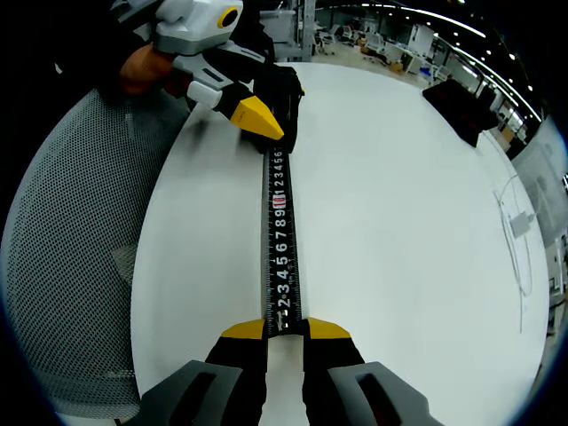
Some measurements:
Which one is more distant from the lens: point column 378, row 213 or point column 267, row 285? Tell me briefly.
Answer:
It would be point column 378, row 213.
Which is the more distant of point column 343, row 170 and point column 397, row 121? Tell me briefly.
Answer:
I'd go with point column 397, row 121.
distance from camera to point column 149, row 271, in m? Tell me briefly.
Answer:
It's roughly 0.139 metres from the lens.
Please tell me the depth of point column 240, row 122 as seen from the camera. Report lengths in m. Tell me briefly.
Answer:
Around 0.153 metres.
